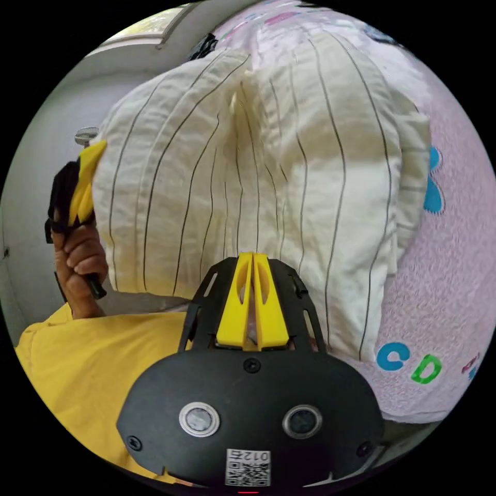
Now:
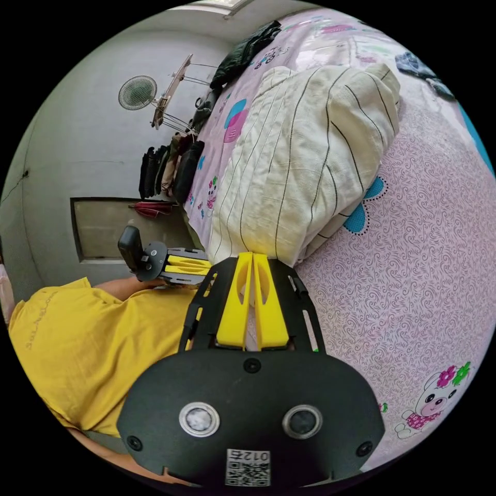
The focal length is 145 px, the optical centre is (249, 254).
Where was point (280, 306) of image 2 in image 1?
on the gripper
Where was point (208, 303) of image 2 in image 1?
on the gripper
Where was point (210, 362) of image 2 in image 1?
on the gripper
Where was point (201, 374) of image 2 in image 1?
on the gripper
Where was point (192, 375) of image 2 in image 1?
on the gripper
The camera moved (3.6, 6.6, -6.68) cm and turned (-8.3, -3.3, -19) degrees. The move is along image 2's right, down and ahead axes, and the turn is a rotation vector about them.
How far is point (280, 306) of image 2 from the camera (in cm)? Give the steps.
Match in image 1: it moves with the camera, so can't triangulate
Depth: about 7.4 cm
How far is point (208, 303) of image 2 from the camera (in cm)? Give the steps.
Match in image 1: it moves with the camera, so can't triangulate
Depth: about 7.5 cm
